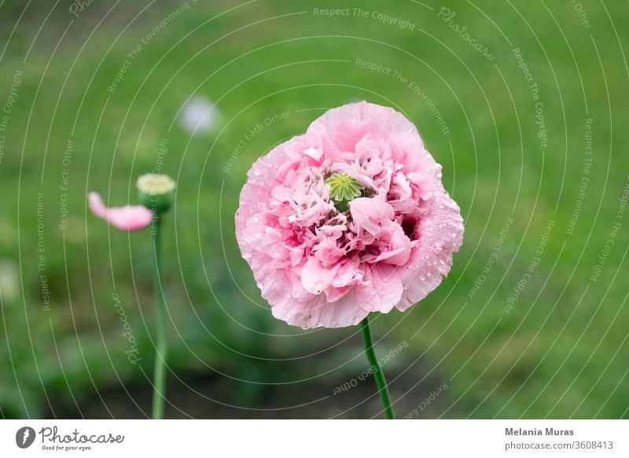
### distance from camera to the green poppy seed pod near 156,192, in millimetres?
638 millimetres.

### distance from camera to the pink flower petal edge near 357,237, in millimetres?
518 millimetres.

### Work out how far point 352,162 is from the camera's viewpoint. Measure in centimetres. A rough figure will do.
54 centimetres.

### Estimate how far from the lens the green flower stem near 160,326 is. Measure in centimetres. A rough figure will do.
64 centimetres.

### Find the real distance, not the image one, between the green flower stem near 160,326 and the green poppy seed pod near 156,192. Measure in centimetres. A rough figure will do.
7 centimetres.

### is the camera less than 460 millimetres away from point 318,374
No.

